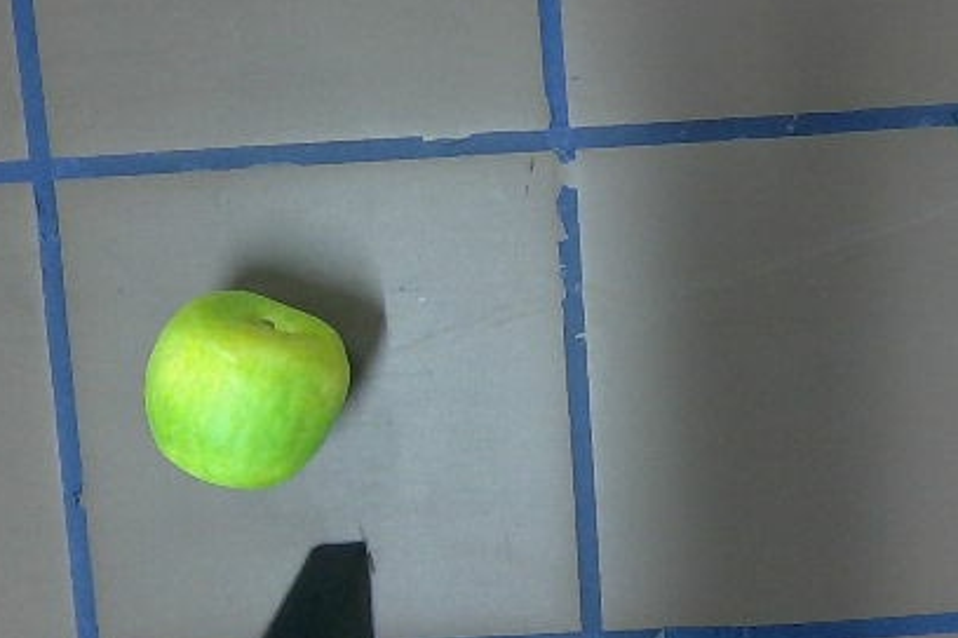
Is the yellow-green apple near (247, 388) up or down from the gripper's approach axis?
Move the gripper down.
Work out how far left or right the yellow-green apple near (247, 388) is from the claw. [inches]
Roughly 6.3 inches to the left.
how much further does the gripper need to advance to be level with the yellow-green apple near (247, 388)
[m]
Something like 0.267 metres.
